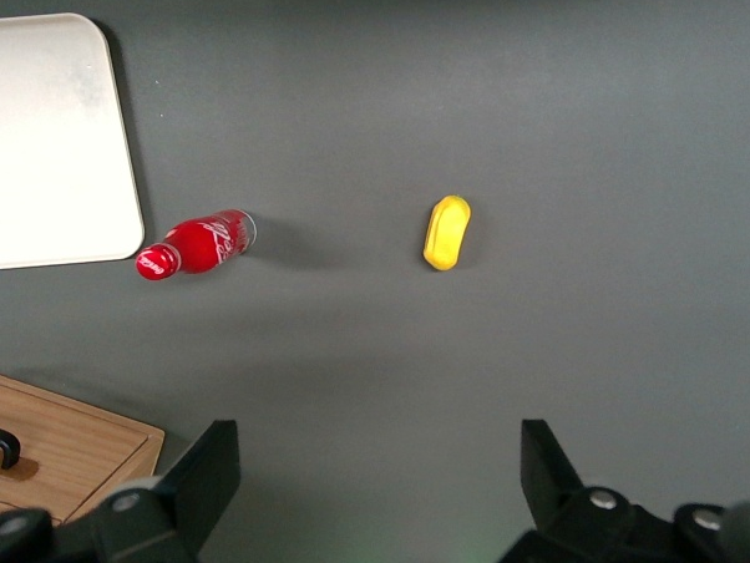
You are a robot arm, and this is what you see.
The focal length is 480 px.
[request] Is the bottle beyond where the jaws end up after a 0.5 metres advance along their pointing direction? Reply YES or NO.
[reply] NO
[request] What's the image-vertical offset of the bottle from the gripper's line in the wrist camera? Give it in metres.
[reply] up 0.035 metres
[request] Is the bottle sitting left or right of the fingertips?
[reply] left
